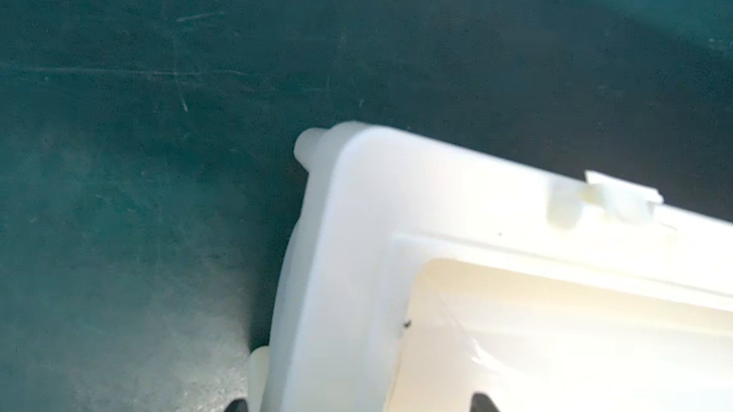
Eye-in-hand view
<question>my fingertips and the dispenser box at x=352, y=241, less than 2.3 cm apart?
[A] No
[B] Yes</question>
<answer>[A] No</answer>
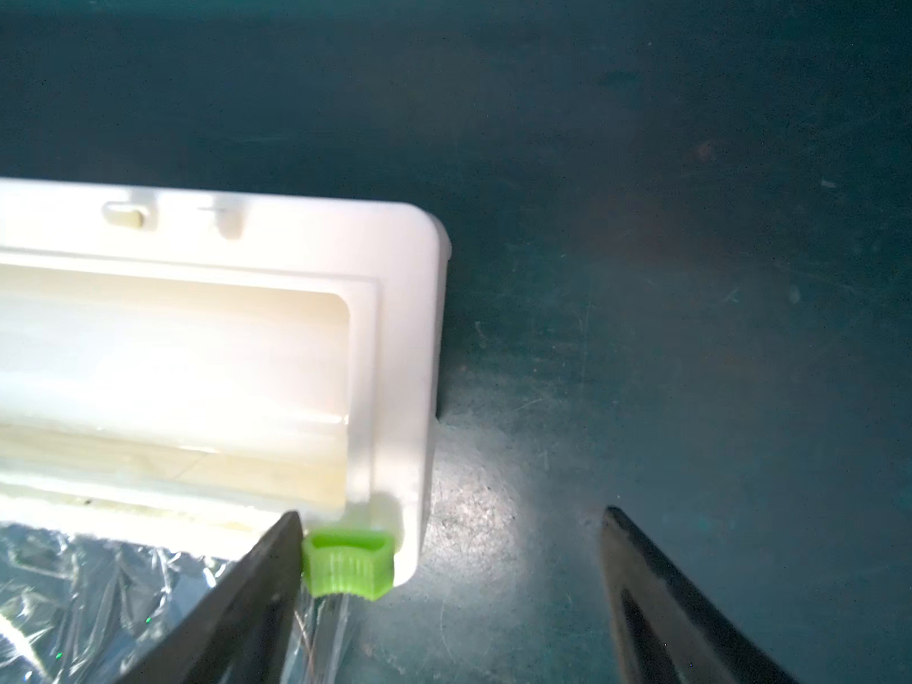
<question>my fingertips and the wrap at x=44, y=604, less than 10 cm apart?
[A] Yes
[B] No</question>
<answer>[B] No</answer>
